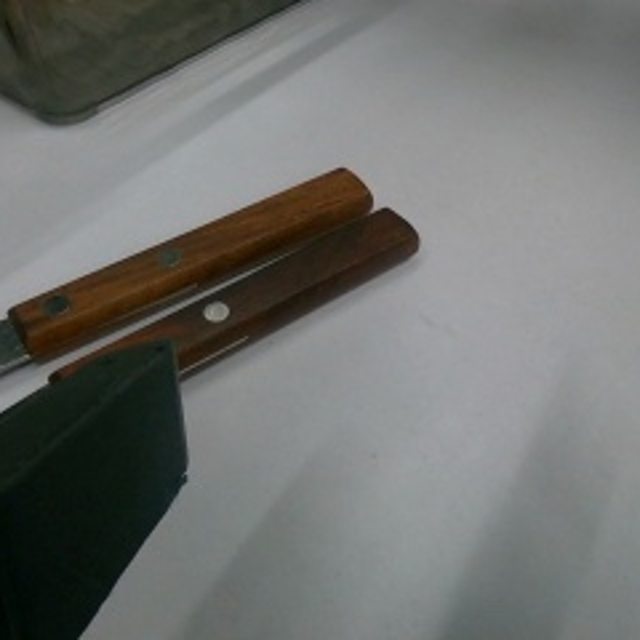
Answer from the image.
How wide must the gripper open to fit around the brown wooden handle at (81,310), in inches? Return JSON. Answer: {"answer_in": 0.6}
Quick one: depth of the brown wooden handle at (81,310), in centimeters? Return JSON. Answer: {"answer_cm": 13.4}
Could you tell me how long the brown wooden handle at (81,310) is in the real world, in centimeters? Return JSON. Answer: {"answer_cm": 9.6}
